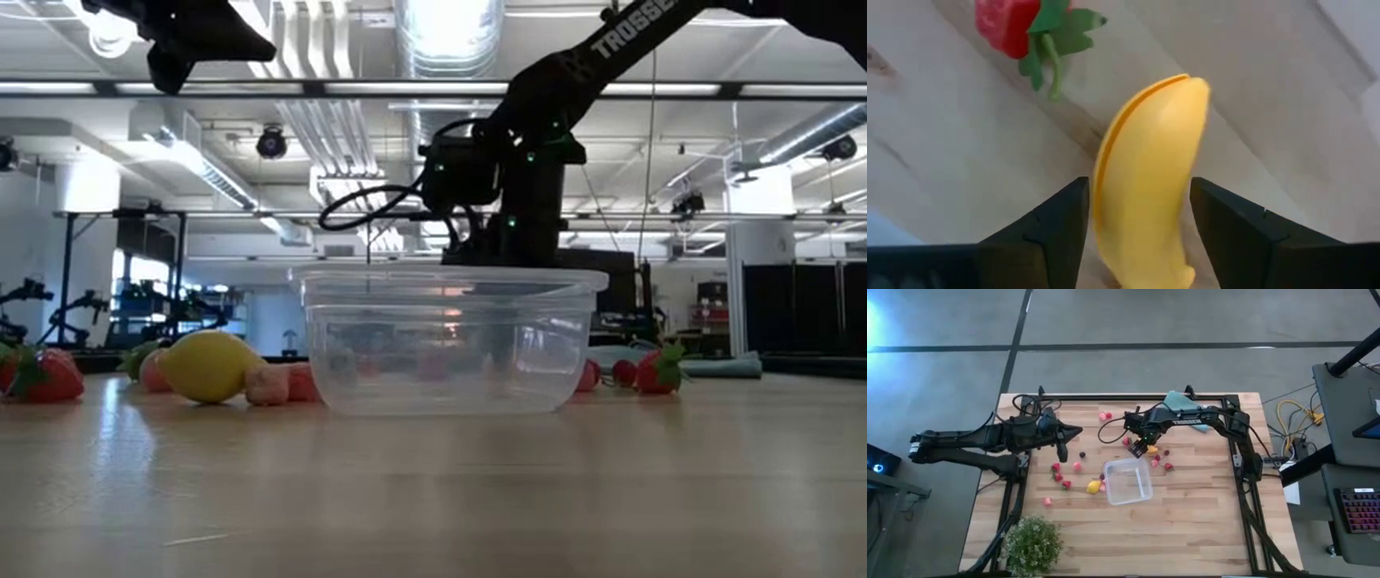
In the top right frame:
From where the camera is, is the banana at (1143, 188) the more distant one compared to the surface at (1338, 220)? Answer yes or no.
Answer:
No.
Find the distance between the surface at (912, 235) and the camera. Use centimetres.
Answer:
About 12.8 cm.
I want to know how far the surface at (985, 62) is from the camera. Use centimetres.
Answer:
I'd say 10.8 cm.
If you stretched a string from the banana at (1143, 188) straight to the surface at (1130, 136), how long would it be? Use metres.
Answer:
Looks like 0.019 m.
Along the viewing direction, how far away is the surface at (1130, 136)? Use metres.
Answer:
About 0.093 m.
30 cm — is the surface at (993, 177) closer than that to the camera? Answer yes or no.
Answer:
Yes.
